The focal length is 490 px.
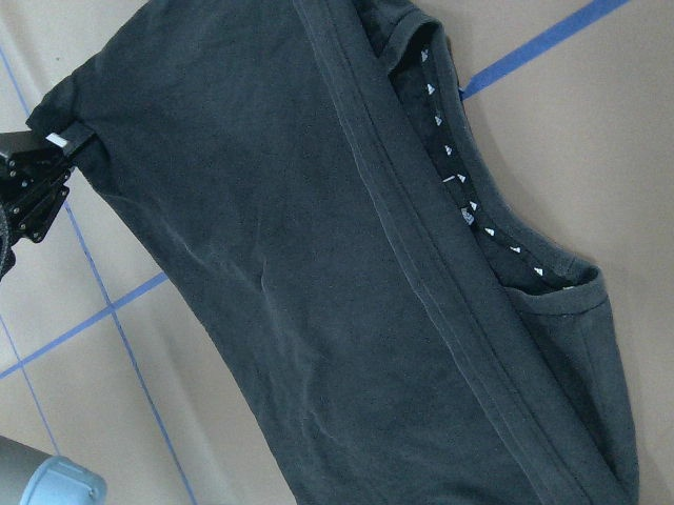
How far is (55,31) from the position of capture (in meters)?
0.554

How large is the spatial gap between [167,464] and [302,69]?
0.528 meters

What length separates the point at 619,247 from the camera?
271 millimetres

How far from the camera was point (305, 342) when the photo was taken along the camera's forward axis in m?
0.423

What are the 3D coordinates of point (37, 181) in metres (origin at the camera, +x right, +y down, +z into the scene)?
(-0.267, -0.062, 0.432)

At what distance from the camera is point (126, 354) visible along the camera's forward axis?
0.627m

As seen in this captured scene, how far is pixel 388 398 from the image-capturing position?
382mm

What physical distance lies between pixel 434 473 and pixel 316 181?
24.2 centimetres

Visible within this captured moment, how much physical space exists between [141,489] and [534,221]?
662 millimetres

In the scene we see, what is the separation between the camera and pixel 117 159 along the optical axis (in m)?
0.510

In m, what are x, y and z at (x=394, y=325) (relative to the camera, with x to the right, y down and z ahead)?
(0.042, 0.056, 0.362)

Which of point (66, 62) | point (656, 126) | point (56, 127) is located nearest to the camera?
point (656, 126)

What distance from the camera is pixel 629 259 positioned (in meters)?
0.270

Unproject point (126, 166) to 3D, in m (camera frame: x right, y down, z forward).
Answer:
(-0.220, -0.088, 0.507)

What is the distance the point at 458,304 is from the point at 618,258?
9.9cm

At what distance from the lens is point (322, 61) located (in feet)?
1.144

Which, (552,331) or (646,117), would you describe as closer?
(646,117)

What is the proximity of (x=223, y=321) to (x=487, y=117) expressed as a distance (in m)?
0.318

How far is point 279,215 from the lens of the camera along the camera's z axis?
0.406 m

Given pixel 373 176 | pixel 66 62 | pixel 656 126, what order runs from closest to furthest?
pixel 656 126, pixel 373 176, pixel 66 62

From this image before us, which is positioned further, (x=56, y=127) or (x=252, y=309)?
(x=56, y=127)

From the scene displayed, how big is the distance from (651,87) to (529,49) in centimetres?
6.6

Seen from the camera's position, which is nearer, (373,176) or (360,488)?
(373,176)
